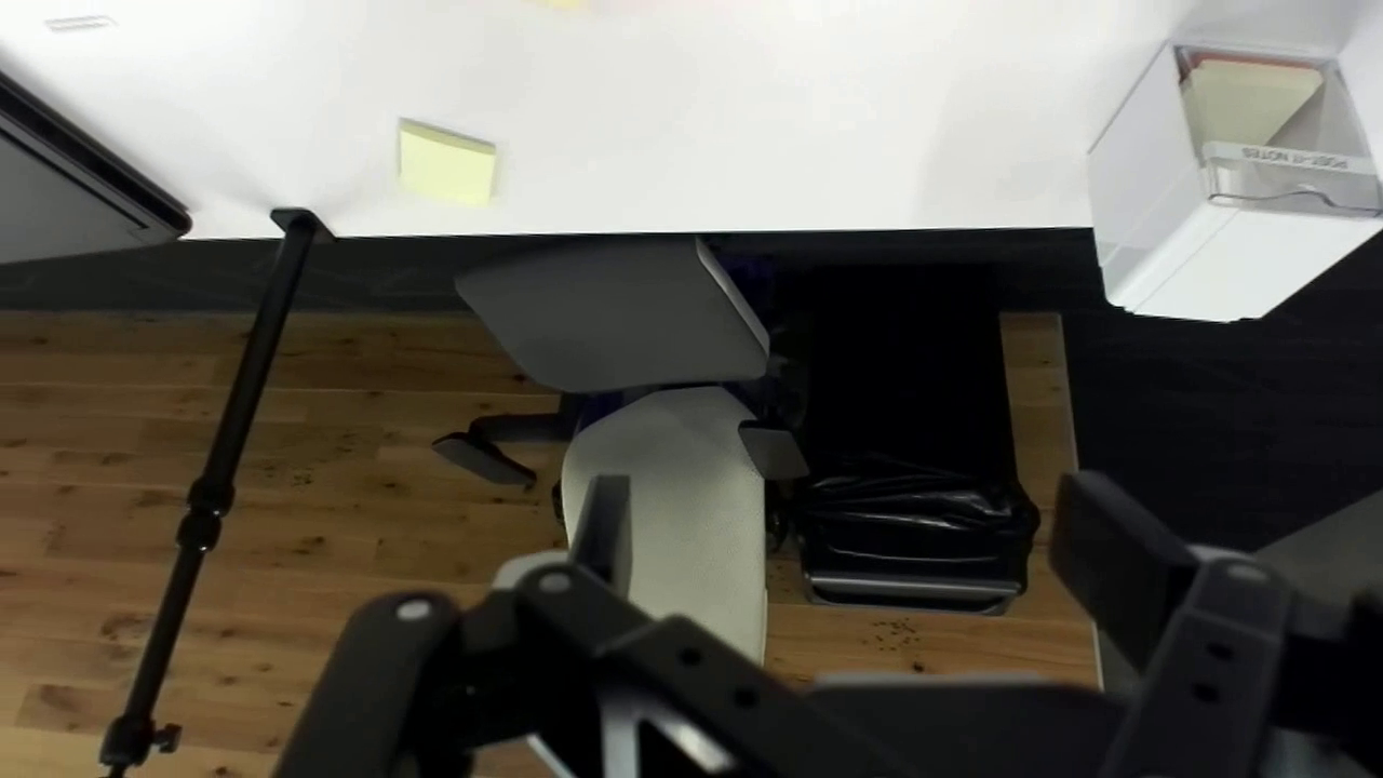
i wonder if the small block at column 444, row 158 is wider than 3.8 cm
Write 1 for yes and 0 for no. Answer: 1
What's the depth of the small block at column 444, row 158 in this frame? Answer: approx. 69.2 cm
